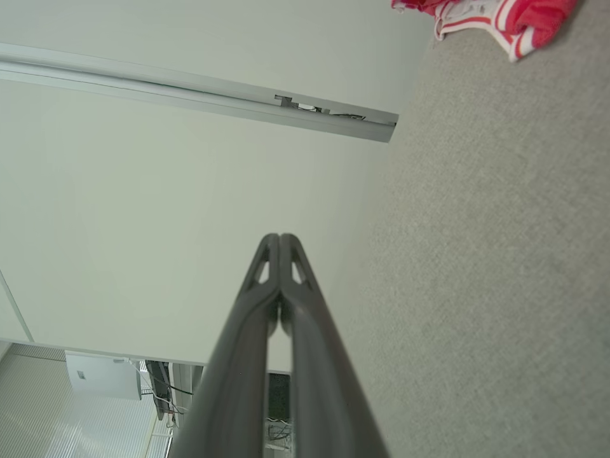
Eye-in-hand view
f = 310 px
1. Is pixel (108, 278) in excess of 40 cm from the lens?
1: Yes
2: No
1
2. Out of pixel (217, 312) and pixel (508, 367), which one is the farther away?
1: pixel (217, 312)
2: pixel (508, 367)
1
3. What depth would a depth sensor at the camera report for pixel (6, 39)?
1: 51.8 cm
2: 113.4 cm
1
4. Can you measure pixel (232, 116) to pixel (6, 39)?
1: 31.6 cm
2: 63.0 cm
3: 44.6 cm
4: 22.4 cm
3
